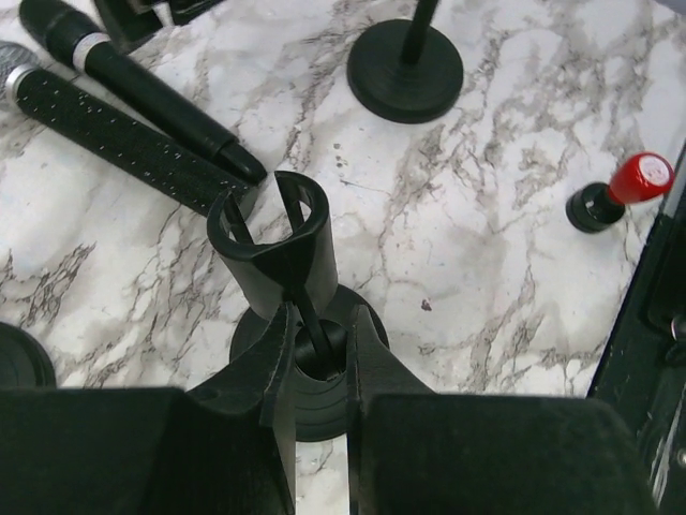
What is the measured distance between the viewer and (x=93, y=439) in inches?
1.25

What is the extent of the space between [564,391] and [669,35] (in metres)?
0.411

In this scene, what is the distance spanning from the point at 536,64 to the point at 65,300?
0.468 m

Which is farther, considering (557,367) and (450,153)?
(450,153)

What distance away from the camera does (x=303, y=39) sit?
395 mm

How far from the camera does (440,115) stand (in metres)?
0.380

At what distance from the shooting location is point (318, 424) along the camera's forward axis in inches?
11.28

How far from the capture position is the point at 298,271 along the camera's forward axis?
0.450ft

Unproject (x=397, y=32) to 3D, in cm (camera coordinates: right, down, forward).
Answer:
(4.7, -21.4, 38.8)

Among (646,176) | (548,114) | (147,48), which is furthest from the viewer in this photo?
(548,114)

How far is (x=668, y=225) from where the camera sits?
37.6 cm

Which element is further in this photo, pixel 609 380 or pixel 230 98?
pixel 230 98

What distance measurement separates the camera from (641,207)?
1.242ft

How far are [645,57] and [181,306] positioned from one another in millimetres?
518

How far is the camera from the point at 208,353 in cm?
29.9

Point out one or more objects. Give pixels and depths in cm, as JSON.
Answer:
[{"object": "small red-topped battery", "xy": [627, 188], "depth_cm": 30.8}]

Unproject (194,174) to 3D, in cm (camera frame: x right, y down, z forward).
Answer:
(-11.0, -6.4, 30.3)

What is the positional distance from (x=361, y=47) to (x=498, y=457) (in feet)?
1.347
